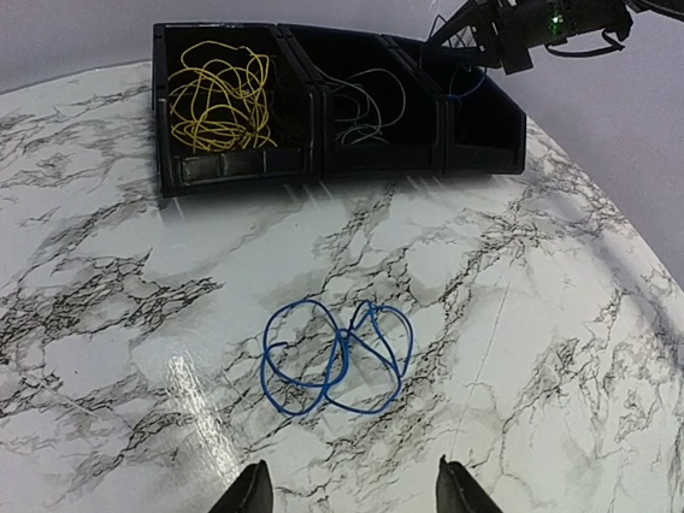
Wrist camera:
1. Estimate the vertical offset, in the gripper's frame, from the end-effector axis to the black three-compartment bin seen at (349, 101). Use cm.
8 cm up.
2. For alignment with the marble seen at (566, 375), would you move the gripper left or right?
Right.
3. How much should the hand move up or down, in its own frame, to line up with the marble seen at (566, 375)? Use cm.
12 cm down.
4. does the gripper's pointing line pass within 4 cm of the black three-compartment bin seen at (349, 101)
Nope.
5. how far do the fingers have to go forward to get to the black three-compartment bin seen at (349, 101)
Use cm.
38 cm.
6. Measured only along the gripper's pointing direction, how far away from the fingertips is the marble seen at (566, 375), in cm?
18 cm.
